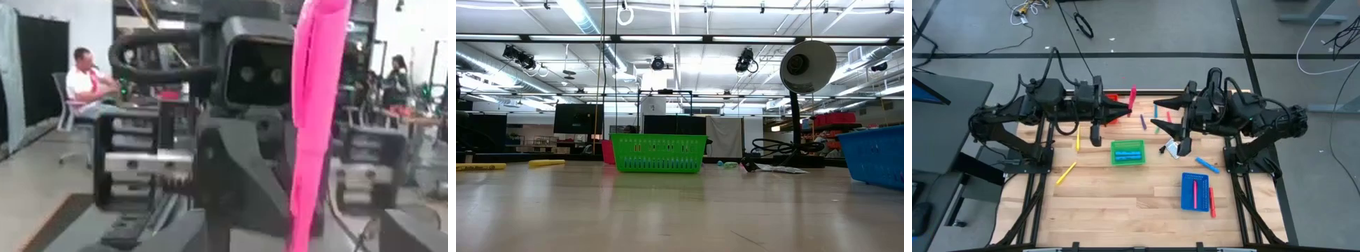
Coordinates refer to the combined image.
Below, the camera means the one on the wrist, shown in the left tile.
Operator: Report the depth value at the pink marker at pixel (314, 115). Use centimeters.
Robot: 15.4
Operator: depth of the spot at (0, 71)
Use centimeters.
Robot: 534.9
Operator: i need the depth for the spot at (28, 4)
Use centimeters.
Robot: 558.0
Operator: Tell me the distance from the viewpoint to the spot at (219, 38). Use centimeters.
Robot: 29.2
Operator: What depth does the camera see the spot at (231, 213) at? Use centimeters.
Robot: 21.3
